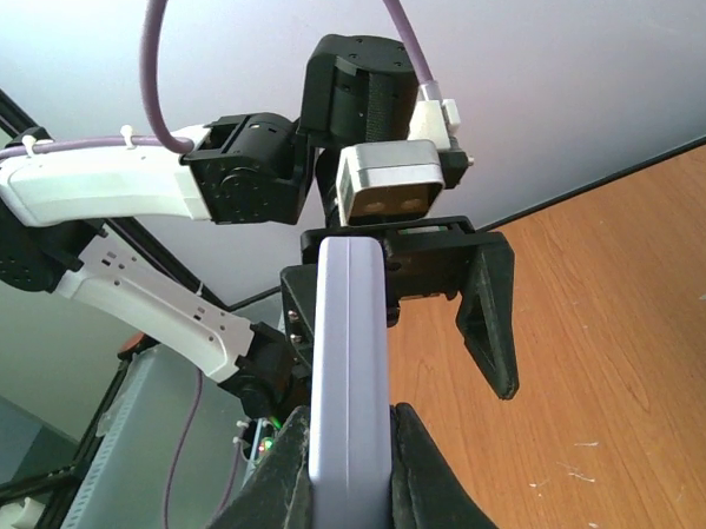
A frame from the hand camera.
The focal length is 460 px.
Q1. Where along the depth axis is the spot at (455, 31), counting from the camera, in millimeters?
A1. 587mm

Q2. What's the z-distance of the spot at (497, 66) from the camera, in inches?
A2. 24.1in

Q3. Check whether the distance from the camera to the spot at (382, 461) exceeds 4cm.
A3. yes

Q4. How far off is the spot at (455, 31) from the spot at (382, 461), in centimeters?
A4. 62.6cm

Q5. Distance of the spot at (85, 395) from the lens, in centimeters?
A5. 130.5cm

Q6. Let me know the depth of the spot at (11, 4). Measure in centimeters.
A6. 57.9cm

